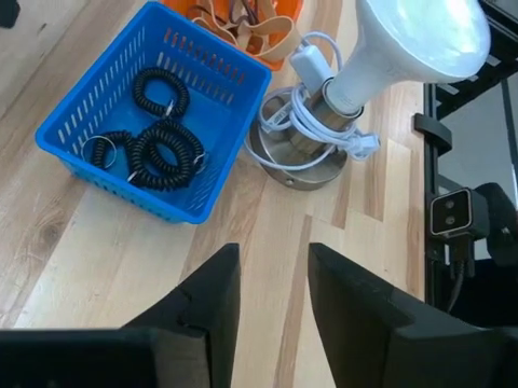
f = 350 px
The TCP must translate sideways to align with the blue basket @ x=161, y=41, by 8 centimetres to the left.
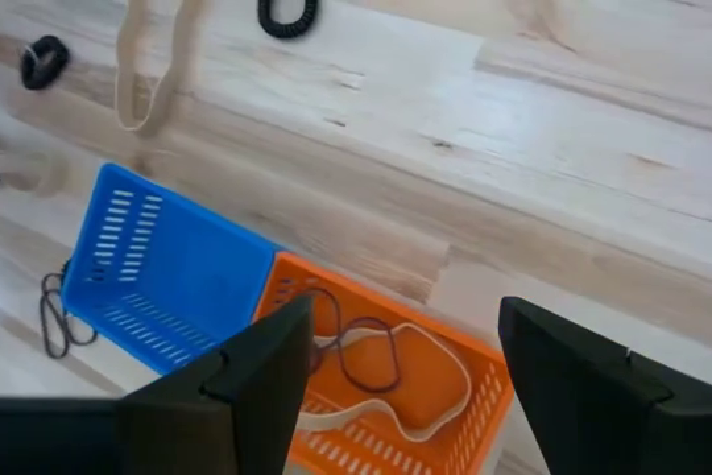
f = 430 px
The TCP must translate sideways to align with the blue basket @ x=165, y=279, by 18 centimetres to the left.
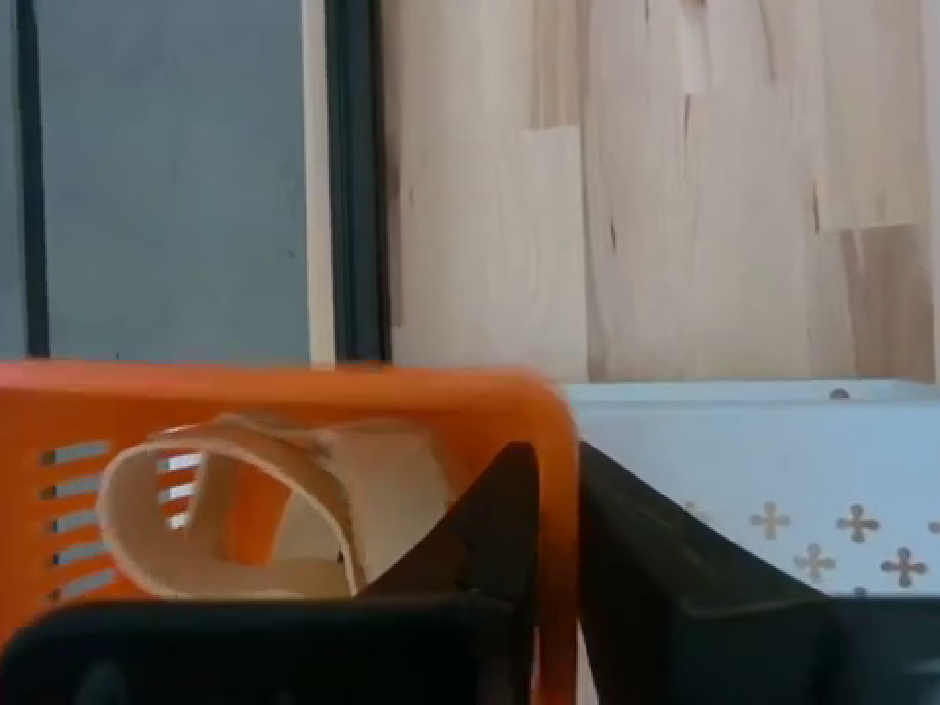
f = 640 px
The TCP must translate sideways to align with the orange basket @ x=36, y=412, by 10 centimetres to the left.
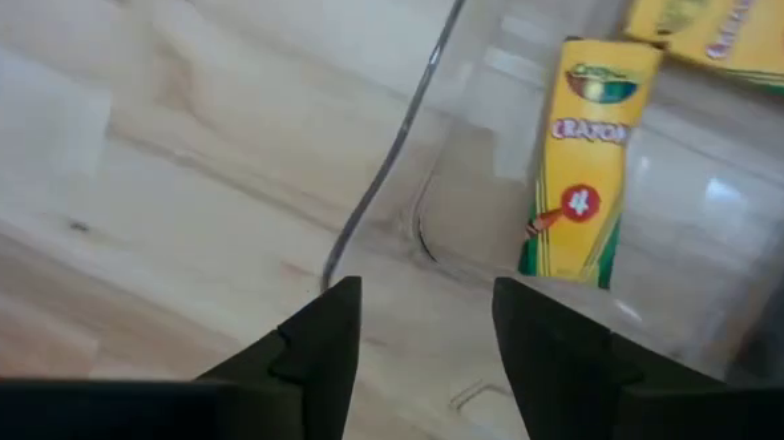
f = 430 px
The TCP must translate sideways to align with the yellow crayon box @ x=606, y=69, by 8 centimetres to the right.
